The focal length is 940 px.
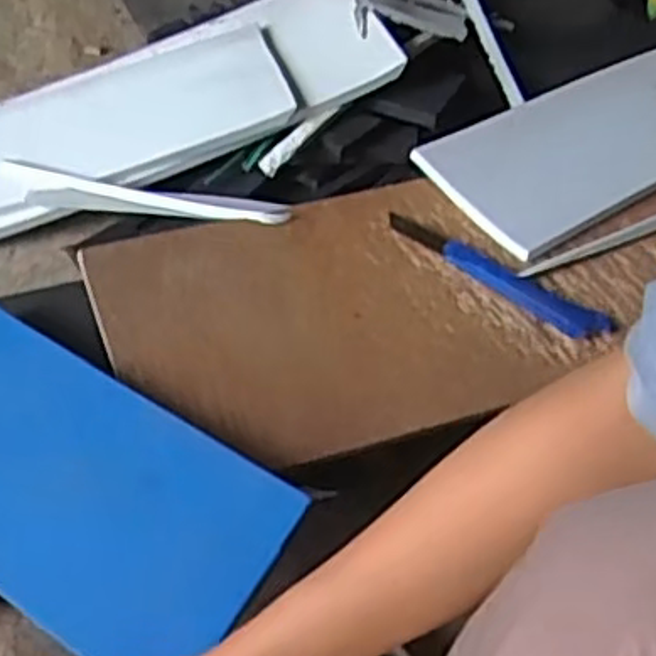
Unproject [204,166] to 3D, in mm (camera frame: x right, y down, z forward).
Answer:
(-112, -148, 839)

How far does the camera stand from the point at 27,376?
63.9cm

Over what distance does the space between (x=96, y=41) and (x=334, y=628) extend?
31.38 inches

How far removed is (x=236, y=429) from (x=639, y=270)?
364 millimetres

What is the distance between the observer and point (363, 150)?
852mm

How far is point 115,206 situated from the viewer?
0.817 metres

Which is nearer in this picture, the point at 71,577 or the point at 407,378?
the point at 71,577

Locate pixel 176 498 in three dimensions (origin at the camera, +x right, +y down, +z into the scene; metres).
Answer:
(-0.098, 0.108, 0.607)

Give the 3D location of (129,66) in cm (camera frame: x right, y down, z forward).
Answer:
(-19.4, -25.5, 88.3)

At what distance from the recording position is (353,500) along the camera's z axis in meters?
0.727

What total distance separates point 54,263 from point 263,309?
21.9cm

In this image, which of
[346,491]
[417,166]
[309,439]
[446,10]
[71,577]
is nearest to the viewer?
[71,577]

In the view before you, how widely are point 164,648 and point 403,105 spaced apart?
517 mm

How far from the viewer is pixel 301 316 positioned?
72.5cm

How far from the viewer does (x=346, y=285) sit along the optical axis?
0.744 metres

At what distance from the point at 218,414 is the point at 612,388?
34.6 centimetres

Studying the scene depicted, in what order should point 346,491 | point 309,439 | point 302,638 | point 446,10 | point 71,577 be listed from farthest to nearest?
point 446,10 → point 346,491 → point 309,439 → point 71,577 → point 302,638

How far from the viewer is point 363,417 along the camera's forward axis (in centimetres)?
67.3

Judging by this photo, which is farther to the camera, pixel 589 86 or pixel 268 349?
pixel 589 86

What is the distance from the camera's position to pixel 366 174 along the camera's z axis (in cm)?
87.4

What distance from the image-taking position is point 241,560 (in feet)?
1.941

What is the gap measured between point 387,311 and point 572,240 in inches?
6.97

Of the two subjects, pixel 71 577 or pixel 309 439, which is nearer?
pixel 71 577
